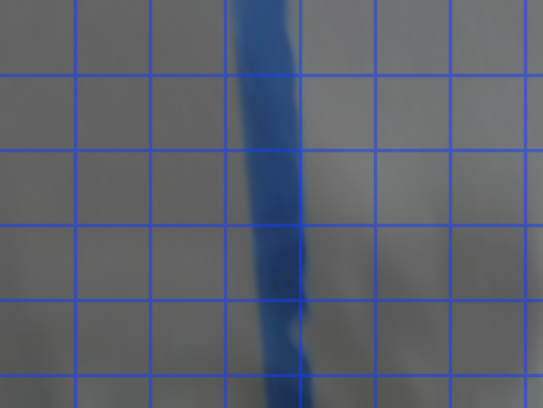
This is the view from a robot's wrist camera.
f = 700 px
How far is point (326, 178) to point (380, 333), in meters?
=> About 0.034 meters apart.
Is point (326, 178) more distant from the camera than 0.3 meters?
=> No.
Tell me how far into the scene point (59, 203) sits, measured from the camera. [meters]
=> Roughly 0.132 meters from the viewpoint.
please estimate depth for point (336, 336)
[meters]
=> The camera is 0.140 meters from point (336, 336).
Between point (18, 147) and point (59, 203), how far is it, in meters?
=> They're about 0.013 meters apart.
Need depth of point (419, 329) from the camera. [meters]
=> The depth is 0.138 meters.
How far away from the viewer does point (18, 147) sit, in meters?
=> 0.129 meters from the camera.
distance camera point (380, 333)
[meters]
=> Its depth is about 0.139 meters.
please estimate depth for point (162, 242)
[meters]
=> Roughly 0.134 meters from the viewpoint.
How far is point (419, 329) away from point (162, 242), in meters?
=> About 0.053 meters, straight-line.
